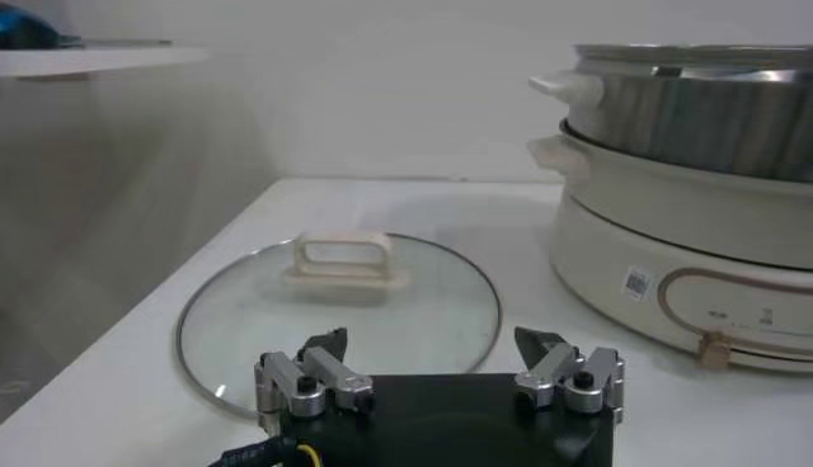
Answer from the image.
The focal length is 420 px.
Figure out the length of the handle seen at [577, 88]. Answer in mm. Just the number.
62

